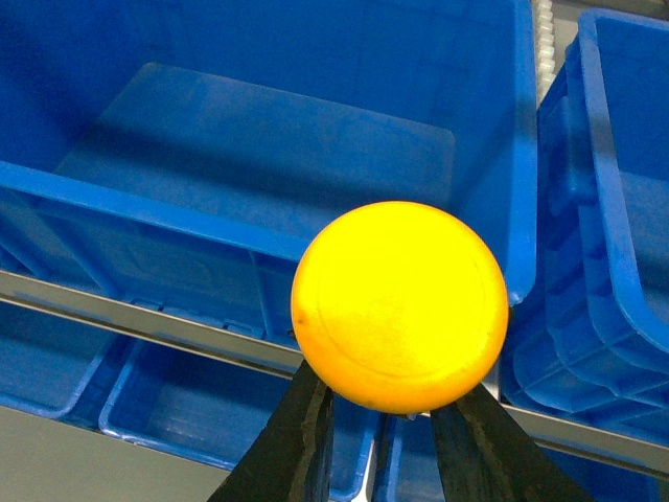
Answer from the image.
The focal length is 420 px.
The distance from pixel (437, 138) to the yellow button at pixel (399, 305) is 17.9 inches.
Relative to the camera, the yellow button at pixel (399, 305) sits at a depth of 2.7 inches.
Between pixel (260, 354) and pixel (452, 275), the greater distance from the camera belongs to pixel (260, 354).
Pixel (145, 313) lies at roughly 13.5 inches from the camera.
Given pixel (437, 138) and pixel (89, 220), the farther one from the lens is pixel (437, 138).
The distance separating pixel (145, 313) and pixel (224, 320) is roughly 2.6 inches.
